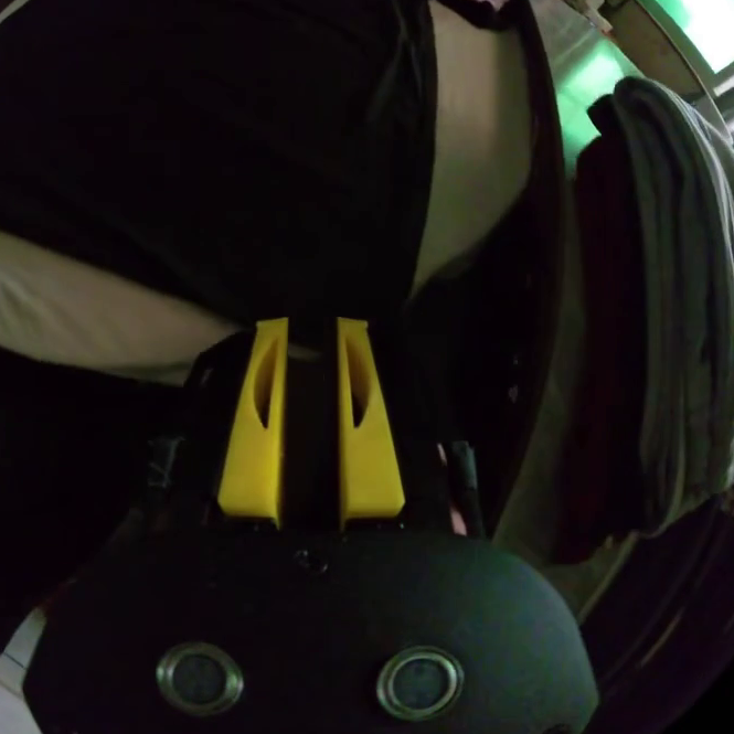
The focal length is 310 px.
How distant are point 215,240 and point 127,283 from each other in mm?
78

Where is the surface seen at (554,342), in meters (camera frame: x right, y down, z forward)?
(0.140, -0.014, 0.213)

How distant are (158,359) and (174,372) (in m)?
0.02

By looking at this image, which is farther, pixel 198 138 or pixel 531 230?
pixel 531 230

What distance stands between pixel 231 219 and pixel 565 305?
264mm

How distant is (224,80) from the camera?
18.5 cm

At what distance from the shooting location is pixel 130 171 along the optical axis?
0.17 meters

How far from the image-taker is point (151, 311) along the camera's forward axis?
19.1 centimetres

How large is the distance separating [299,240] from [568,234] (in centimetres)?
22.0

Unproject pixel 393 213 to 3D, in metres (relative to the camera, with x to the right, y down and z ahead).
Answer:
(0.025, -0.123, 0.234)

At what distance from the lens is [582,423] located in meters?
0.21

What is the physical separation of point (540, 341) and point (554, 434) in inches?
2.75

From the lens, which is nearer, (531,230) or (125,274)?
(125,274)

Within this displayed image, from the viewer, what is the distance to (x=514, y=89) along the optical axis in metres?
0.27

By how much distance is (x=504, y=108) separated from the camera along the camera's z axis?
0.27 m

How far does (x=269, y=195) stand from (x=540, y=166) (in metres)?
0.28

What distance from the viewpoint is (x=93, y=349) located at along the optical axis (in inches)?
6.96

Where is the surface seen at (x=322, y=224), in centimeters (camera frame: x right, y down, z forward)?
(-3.2, -10.8, 22.0)

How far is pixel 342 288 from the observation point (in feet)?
0.74

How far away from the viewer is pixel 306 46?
7.89 inches
